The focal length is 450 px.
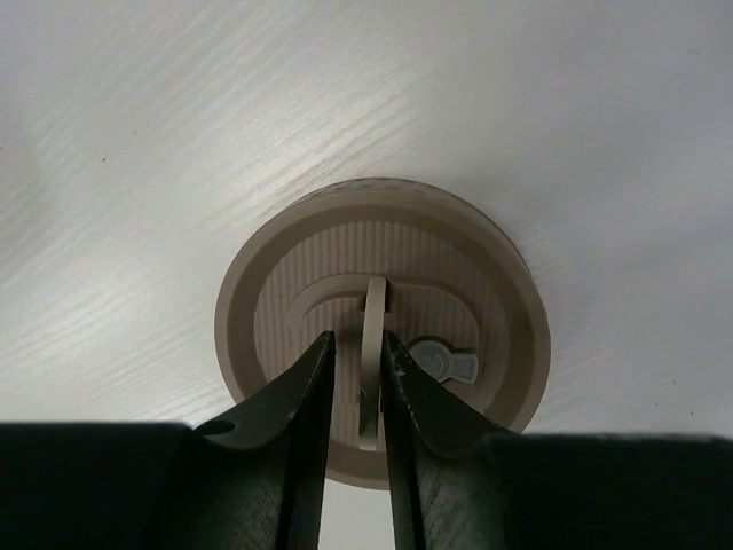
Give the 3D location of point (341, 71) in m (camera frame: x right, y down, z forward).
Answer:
(-0.008, -0.064, 0.138)

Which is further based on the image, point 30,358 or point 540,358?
point 30,358

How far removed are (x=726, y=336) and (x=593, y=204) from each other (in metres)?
0.064

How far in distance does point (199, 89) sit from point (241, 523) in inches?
5.38

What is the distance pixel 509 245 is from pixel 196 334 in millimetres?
123

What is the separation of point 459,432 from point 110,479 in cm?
5.3

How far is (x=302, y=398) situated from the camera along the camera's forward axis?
0.090 m

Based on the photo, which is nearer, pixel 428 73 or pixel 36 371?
pixel 428 73

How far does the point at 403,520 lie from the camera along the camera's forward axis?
79 mm

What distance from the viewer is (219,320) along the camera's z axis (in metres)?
0.155

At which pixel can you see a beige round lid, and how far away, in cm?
[285, 287], 14.8 cm

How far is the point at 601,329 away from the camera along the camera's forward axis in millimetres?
152

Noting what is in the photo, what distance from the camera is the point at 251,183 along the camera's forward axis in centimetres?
15.4

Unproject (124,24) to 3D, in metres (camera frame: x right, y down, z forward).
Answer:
(-0.078, -0.082, 0.143)

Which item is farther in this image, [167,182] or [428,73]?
[167,182]

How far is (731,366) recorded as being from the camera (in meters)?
0.149

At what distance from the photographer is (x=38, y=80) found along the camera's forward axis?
15.3 cm

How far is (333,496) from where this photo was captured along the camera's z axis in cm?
19.5
